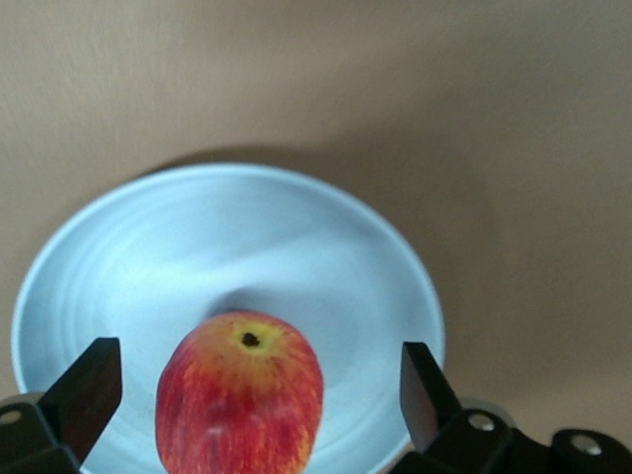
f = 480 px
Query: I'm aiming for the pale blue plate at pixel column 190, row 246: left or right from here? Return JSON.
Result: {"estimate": "left"}
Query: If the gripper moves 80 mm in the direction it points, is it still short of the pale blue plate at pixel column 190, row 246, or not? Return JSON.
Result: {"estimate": false}
